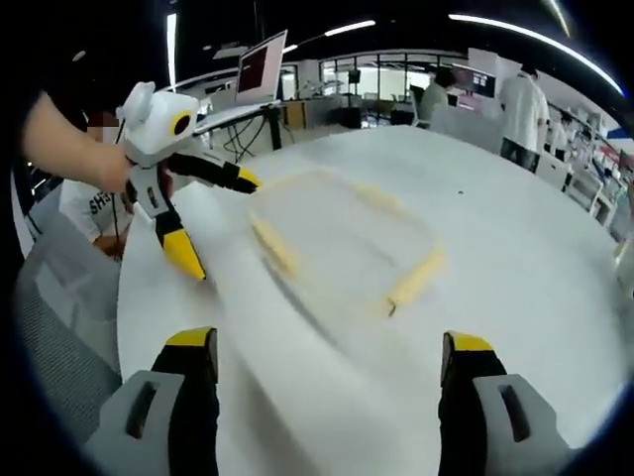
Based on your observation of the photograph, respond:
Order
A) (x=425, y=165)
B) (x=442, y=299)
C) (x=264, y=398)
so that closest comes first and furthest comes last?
(x=264, y=398)
(x=442, y=299)
(x=425, y=165)

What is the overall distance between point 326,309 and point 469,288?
158 millimetres

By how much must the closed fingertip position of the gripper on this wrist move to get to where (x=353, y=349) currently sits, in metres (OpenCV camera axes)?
(0.012, 0.034, 0.028)

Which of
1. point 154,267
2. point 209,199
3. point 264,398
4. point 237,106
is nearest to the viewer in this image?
point 264,398

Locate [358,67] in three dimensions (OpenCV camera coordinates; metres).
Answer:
(0.817, -4.267, 3.817)

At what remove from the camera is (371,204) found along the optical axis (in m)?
0.322

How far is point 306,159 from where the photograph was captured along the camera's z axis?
1.667 feet

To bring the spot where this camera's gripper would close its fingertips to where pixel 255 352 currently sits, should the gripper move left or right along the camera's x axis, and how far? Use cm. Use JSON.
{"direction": "left", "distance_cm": 7.1}

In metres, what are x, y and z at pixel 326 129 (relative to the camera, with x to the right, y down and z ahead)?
(0.034, -2.514, 4.249)

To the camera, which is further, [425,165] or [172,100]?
[425,165]

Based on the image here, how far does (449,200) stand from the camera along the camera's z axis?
1.072 feet

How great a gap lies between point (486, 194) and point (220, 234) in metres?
0.520

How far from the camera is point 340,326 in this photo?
0.569ft

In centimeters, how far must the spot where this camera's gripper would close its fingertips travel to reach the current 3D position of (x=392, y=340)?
6.3

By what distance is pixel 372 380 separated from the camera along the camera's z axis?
13.4 centimetres

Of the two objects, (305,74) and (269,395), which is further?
(305,74)

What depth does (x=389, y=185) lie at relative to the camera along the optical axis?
1.214 ft

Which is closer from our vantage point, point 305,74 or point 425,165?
point 425,165

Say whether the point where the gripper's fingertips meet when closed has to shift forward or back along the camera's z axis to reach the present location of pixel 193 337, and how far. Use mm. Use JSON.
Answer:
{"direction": "back", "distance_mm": 45}

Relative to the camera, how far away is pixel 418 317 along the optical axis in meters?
0.172

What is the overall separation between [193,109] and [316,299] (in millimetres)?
226

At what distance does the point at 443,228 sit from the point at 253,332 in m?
0.275

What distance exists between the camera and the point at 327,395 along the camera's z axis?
0.127 m

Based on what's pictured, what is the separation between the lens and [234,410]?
114mm

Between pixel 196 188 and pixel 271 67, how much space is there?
422 mm

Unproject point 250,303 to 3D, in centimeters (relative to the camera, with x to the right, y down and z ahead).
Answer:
(-7.5, 6.3, 19.5)

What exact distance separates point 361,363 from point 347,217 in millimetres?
200
